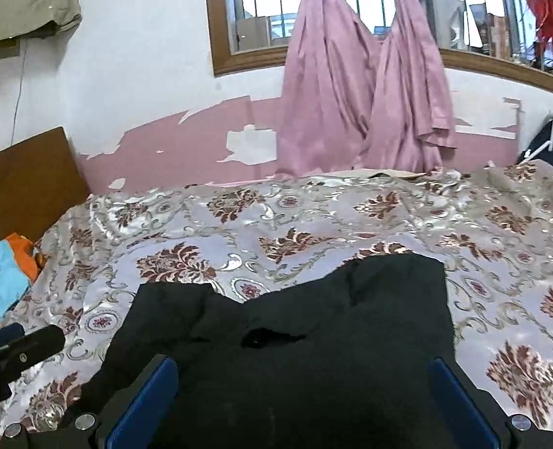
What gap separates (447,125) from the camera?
36.51 inches

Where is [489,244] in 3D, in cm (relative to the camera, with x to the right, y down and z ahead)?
(54.3, 3.0, 62.7)

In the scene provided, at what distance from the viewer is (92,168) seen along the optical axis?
4.513ft

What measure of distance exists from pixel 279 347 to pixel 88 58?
1.590 m

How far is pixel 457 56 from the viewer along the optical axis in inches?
33.97

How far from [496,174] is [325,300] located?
2.948 feet

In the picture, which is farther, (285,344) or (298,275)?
(298,275)

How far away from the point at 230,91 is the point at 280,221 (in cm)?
64.0

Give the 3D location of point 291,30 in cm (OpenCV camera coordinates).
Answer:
(4.1, -78.4, 101.7)

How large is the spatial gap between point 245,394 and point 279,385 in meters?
0.036

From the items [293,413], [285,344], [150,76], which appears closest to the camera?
[293,413]

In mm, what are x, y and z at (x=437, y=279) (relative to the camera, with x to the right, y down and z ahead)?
(216, 69, 357)

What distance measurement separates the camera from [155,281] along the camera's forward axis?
1.827 feet

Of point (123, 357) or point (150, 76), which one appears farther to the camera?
point (150, 76)

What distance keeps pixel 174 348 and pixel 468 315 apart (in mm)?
442

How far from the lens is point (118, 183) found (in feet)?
4.571

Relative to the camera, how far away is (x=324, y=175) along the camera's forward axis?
1091mm

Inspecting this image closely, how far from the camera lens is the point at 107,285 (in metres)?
0.558

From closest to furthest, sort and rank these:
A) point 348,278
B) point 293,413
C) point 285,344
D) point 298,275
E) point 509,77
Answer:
point 293,413, point 285,344, point 348,278, point 298,275, point 509,77

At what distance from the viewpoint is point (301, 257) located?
59.3cm

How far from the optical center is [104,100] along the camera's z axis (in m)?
1.202

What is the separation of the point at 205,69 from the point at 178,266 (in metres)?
0.888

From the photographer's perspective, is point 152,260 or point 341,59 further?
point 341,59
